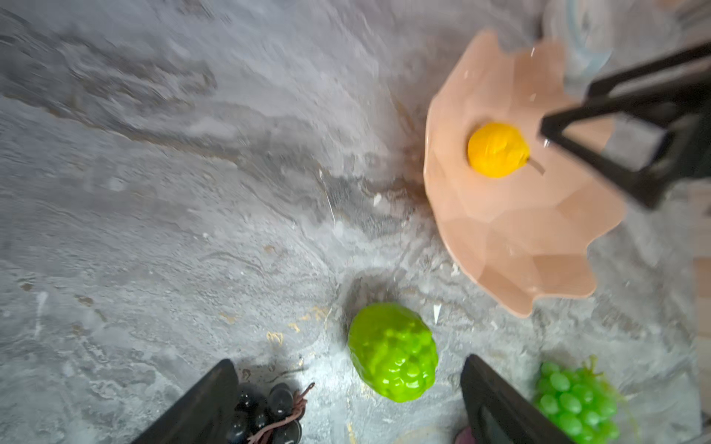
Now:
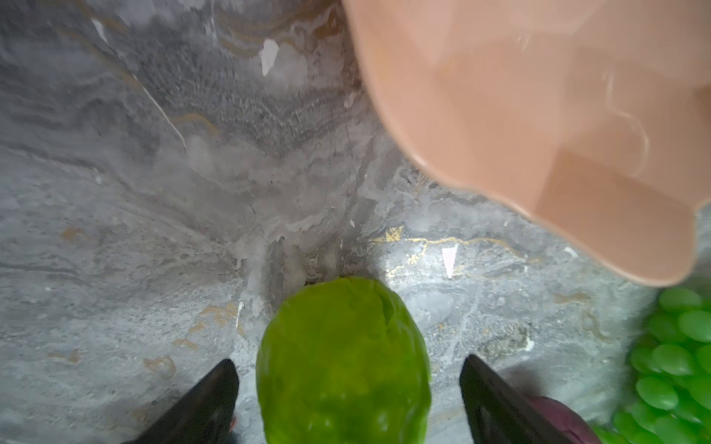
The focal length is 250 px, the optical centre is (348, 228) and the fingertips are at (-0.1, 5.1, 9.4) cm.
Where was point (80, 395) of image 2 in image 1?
[220, 347]
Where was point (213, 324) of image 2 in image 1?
[313, 318]
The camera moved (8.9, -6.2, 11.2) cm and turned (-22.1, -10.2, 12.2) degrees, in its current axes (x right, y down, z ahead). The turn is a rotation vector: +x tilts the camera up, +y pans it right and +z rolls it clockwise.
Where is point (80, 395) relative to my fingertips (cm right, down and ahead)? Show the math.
Match in image 1: (220, 347)
Lens distortion: small
Without the rotation = (220, 347) rotated by (22.1, 10.2, -12.2) degrees = (296, 255)
Shift in x = 296 - 80 = 216 px
Pixels from centre = 296 - 348 = -52 px
Depth = (focal length * move right - pixels from centre * move ahead) / shift = (250 * 8.9 - (-52) * 11.2) / 216 = (2225 - (-582.4)) / 216 = 2807.4 / 216 = 13.0 cm
Right of the camera ≈ -14.1 cm
Down from the camera ≈ 8.2 cm
Offset = (right, down, depth) - fingertips = (-14.1, 8.2, 13.0) - (-0.1, 5.1, 9.4) = (-14.0, 3.1, 3.6) cm
Between the fingers? no
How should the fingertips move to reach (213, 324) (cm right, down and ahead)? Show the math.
Match in image 1: (313, 318)
Lens distortion: small
Without the rotation = (313, 318) rotated by (22.1, 10.2, -12.2) degrees = (367, 219)
Shift in x = 367 - 213 = 154 px
Pixels from centre = 367 - 348 = 19 px
Depth = (focal length * move right - pixels from centre * move ahead) / shift = (250 * 8.9 - 19 * 11.2) / 154 = (2225 - 212.8) / 154 = 2012.2 / 154 = 13.1 cm
Right of the camera ≈ -7.1 cm
Down from the camera ≈ 4.7 cm
Offset = (right, down, depth) - fingertips = (-7.1, 4.7, 13.1) - (-0.1, 5.1, 9.4) = (-7.0, -0.4, 3.7) cm
Between the fingers? no
